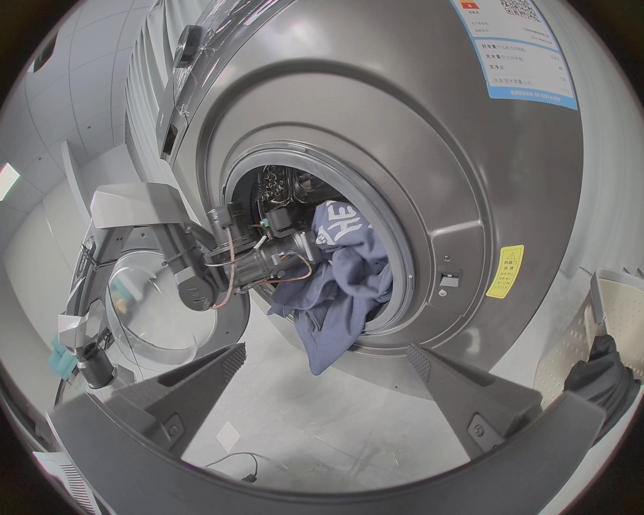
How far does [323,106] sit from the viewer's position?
0.105 m

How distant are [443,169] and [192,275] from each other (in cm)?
28.1

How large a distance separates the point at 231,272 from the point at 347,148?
20.5cm

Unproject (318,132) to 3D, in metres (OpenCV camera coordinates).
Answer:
(-0.004, -0.101, 0.123)

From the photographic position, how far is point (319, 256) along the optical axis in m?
0.250

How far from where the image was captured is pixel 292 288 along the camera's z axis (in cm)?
28.6

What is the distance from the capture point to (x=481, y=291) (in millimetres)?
118

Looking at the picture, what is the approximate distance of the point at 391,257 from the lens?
0.157 meters

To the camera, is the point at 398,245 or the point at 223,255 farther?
the point at 223,255

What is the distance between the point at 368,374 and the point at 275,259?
391 mm

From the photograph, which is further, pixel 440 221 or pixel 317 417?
pixel 317 417

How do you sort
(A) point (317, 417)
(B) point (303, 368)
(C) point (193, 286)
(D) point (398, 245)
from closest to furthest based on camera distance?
(D) point (398, 245)
(C) point (193, 286)
(A) point (317, 417)
(B) point (303, 368)

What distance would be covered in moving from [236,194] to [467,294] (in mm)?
318

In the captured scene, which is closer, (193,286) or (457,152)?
(457,152)

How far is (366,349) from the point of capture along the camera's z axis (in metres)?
0.310

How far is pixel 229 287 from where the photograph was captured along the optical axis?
0.745ft

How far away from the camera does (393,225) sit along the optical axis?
0.134 meters

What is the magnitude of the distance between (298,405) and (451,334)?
0.538 meters

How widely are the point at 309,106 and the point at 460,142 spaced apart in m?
0.111

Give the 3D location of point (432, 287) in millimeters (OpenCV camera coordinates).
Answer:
(108, 30, 154)

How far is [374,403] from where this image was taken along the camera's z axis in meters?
0.399

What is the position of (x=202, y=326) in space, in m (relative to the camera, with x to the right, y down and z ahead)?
(-0.304, 0.175, 0.367)

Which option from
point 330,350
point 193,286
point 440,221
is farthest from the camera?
point 330,350
